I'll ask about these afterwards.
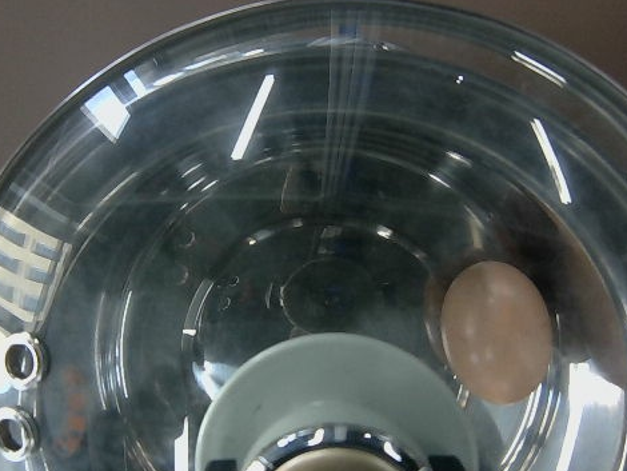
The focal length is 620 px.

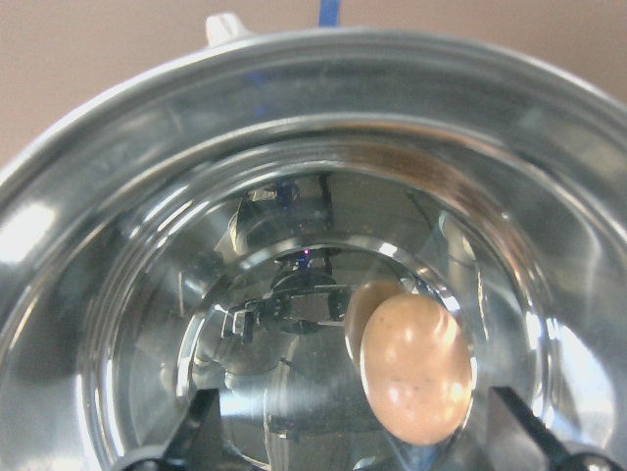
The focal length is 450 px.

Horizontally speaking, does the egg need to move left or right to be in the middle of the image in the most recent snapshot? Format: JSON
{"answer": "left"}
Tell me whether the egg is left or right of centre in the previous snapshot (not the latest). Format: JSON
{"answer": "right"}
